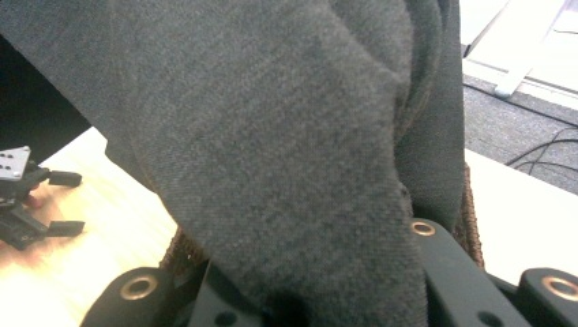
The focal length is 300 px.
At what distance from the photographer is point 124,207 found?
0.446 metres

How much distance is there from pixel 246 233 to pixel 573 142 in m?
1.649

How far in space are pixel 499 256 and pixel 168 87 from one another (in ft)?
1.358

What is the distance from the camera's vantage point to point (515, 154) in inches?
47.11

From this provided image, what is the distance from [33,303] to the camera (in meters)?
0.371

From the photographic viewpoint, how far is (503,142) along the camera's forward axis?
1.240 meters

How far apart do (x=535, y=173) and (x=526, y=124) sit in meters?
0.274

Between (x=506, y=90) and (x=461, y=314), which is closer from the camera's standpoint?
(x=461, y=314)

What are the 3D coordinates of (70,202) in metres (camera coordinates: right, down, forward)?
(-0.344, 0.062, 0.463)

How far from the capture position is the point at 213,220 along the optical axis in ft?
0.206

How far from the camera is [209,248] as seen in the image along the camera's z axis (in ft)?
0.208

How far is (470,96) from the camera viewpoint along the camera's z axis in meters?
1.432

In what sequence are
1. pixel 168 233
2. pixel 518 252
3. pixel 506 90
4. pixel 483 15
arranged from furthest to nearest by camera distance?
1. pixel 483 15
2. pixel 506 90
3. pixel 168 233
4. pixel 518 252

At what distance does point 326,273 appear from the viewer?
0.189 feet

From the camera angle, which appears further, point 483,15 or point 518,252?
point 483,15

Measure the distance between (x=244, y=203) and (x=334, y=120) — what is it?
0.96 inches

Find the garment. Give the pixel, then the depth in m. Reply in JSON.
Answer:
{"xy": [286, 169], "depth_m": 0.059}

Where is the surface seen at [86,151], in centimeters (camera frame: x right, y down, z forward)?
(-36.4, -2.0, 53.0)
